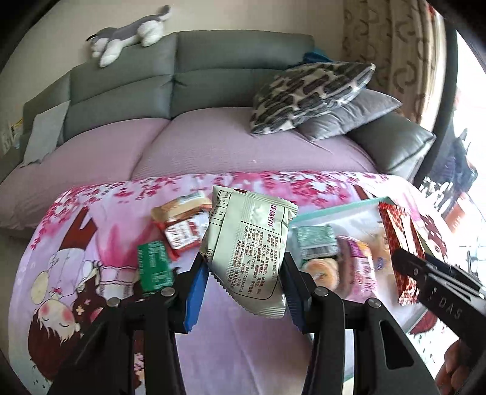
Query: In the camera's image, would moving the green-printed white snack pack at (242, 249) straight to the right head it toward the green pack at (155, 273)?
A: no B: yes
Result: A
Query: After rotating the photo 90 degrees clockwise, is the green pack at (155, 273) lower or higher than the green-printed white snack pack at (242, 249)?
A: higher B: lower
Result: A
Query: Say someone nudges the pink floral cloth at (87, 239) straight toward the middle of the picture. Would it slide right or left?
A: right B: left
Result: A
